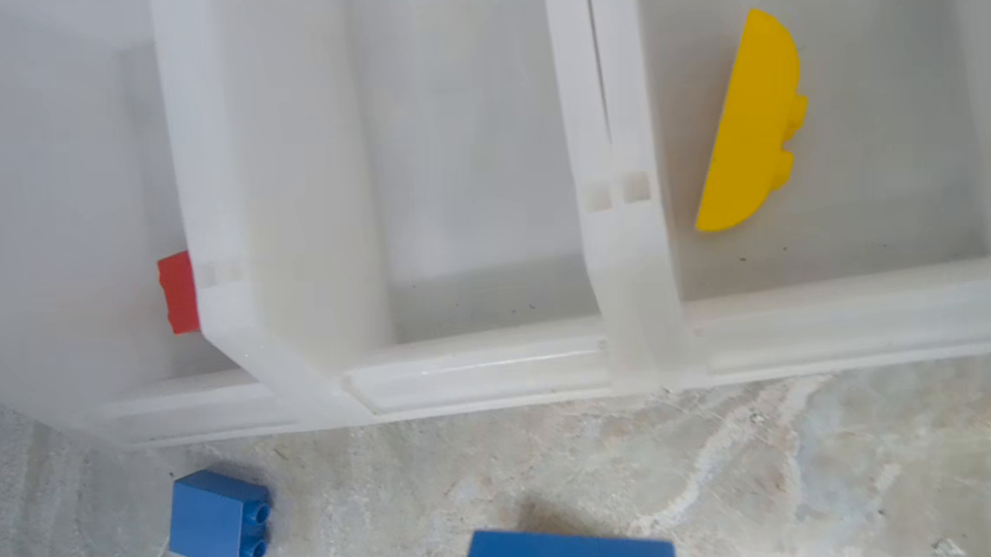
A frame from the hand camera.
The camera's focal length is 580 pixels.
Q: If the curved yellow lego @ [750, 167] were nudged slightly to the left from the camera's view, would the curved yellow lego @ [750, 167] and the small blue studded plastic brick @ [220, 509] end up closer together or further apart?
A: closer together
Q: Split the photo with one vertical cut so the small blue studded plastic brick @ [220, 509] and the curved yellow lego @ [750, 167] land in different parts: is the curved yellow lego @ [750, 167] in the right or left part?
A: right
